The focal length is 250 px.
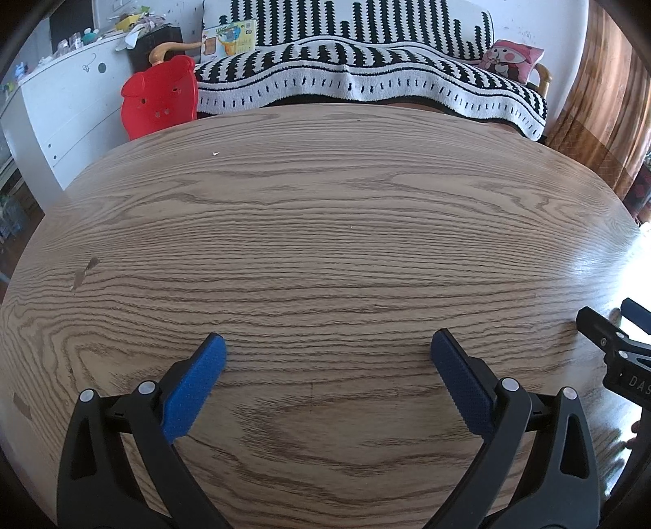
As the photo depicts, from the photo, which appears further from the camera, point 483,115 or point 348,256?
point 483,115

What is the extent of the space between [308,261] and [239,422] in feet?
0.317

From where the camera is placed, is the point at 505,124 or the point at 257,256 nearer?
the point at 257,256

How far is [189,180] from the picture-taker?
0.672 feet

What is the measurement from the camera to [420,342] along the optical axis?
0.384 ft

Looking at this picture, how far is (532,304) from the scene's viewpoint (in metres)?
0.124

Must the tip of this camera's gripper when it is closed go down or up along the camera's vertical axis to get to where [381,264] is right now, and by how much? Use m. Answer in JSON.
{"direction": "up", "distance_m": 0.035}

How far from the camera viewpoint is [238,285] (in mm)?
138

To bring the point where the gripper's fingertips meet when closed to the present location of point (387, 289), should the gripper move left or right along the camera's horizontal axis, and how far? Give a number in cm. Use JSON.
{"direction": "right", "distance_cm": 3.4}

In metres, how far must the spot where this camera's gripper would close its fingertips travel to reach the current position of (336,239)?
0.057

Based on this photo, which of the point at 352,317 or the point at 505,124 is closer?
the point at 352,317

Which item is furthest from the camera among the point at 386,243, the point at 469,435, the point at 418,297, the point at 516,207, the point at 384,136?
the point at 384,136

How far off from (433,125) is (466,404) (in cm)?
32.0

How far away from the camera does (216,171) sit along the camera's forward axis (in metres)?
0.209

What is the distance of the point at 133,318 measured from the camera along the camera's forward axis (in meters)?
0.124

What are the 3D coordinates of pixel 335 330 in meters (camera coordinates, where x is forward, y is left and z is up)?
(0.122, -0.005, -0.033)

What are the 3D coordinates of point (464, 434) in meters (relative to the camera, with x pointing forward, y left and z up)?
(0.087, -0.067, -0.082)

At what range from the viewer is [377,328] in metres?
0.122

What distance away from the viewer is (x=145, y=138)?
0.995 ft

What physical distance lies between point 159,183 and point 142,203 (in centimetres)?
3.1

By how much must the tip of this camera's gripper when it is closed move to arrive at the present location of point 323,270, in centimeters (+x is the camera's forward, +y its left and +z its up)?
(1.3, 0.1, 3.2)

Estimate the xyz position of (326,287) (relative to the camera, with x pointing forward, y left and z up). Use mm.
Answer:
(137, 0, -13)

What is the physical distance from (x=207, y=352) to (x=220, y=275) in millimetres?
61

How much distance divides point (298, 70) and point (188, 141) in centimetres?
59.2

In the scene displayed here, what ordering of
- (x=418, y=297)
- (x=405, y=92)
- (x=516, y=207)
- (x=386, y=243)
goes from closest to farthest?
(x=418, y=297) < (x=386, y=243) < (x=516, y=207) < (x=405, y=92)

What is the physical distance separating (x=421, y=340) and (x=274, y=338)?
0.244ft

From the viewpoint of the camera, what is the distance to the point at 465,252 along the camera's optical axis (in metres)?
0.150
